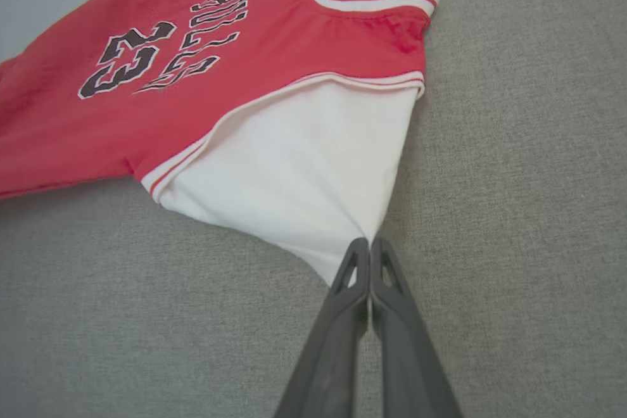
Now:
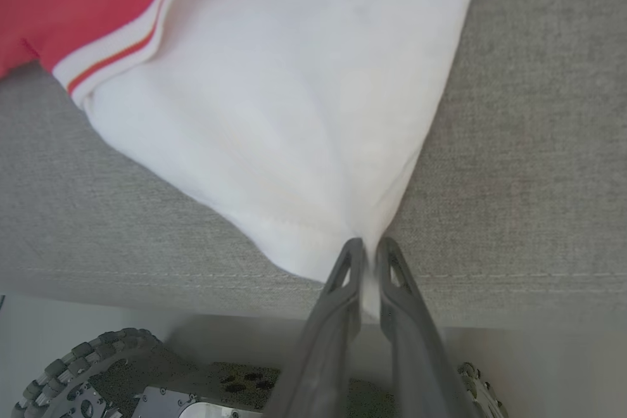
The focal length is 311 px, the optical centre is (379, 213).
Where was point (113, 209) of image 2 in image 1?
[111, 385]
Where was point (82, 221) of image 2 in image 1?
[83, 392]
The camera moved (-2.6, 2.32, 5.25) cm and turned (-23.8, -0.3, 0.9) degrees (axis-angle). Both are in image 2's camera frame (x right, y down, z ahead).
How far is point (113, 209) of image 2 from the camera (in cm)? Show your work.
Same point in image 1: (111, 385)
Lens distortion: too large to triangulate
Depth by eye ≈ 12.8 cm
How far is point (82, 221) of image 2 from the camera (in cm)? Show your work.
Same point in image 1: (83, 392)
Lens distortion: too large to triangulate
Depth by eye ≈ 13.4 cm
